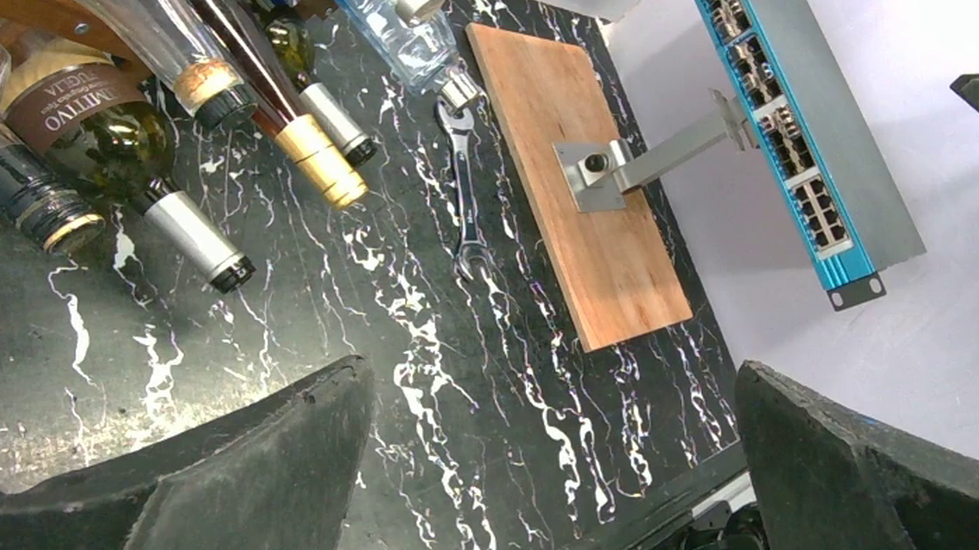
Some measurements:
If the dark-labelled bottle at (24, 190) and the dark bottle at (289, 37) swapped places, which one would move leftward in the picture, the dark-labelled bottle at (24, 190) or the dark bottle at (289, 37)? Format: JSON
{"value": "the dark bottle"}
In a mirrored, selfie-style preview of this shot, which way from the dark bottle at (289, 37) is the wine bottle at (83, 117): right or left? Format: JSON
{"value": "right"}
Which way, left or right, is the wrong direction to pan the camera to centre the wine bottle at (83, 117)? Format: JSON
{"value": "right"}
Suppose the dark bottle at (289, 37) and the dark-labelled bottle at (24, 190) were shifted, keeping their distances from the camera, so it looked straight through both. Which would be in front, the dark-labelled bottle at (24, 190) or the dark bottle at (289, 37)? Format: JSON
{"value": "the dark-labelled bottle"}
